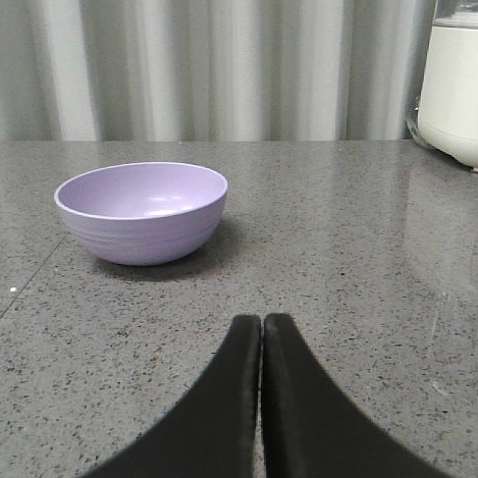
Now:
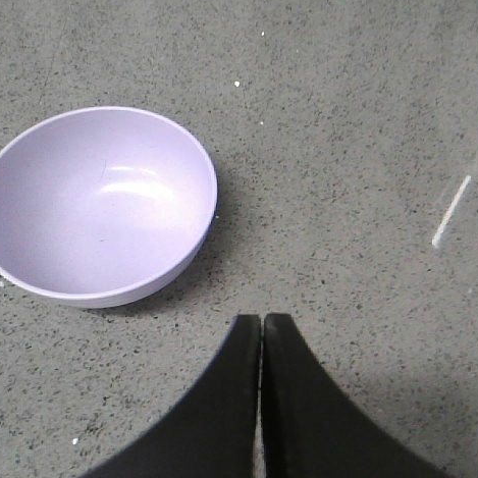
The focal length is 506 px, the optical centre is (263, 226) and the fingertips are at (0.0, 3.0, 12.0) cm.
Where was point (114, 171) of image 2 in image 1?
[152, 200]
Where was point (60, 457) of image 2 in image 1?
[93, 347]
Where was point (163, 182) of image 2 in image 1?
[187, 202]
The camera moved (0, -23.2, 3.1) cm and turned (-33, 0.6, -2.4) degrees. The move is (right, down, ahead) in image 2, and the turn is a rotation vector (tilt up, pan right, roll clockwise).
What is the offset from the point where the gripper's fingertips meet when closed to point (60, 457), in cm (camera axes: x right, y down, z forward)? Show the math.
Same point in image 1: (93, 347)
Lens distortion: small
With the camera's turn undone = (93, 347) rotated by (33, -0.6, 2.4) degrees = (82, 38)
Parallax in y = 38 - 457 = -419 px
Pixels from centre = 38 - 226 = -188 px
Depth = (focal length * move down - pixels from centre * move ahead) / parallax = (506 * (-23.2) - (-188) * 3.1) / (-419) = (-11739.2 - (-582.8)) / (-419) = -11156.4 / (-419) = 26.6 cm
Right of the camera: about -10.5 cm
Down from the camera: about 12.0 cm
Offset = (right, down, depth) - fingertips = (-10.5, 12.0, 26.6) - (0.0, 3.0, 12.0) = (-10.5, 9.0, 14.6) cm
Between the fingers? no
